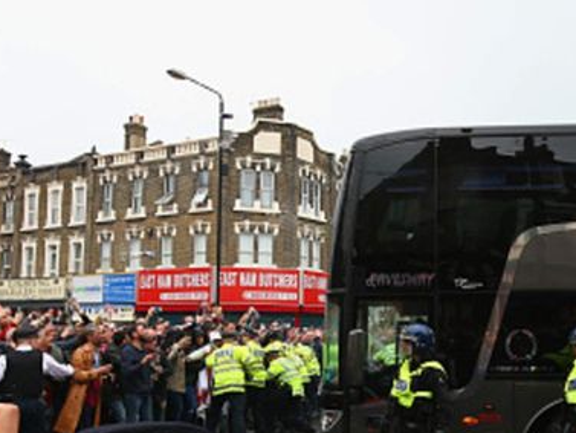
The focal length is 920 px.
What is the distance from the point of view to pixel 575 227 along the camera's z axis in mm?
10233

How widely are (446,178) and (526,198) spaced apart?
0.92 meters

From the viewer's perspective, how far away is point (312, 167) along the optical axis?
42340 millimetres

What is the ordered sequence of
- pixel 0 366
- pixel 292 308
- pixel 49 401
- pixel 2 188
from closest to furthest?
pixel 0 366, pixel 49 401, pixel 292 308, pixel 2 188

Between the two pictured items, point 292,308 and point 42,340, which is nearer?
point 42,340

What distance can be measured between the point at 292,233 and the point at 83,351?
2953 cm

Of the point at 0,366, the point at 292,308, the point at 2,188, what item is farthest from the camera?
the point at 2,188

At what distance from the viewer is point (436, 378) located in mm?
9549

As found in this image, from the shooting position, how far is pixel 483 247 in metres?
10.4

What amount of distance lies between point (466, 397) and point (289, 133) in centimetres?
3127

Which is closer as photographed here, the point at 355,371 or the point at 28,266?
the point at 355,371

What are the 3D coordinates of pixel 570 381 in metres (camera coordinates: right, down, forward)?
(2.78, 1.62, 9.07)

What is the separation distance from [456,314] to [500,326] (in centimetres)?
50

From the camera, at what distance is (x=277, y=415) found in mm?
17434

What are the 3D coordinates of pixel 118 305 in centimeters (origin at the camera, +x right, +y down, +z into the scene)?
(-777, 405, 4231)

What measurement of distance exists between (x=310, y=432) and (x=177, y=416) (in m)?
3.06

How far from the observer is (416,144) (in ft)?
35.3

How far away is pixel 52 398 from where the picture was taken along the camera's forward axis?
38.1ft

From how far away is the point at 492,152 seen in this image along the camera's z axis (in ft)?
34.9

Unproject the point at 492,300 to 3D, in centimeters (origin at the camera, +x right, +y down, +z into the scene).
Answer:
(230, 94, 1031)

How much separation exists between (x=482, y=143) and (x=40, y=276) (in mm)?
38330

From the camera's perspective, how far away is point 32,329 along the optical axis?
33.1 feet

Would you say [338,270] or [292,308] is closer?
[338,270]
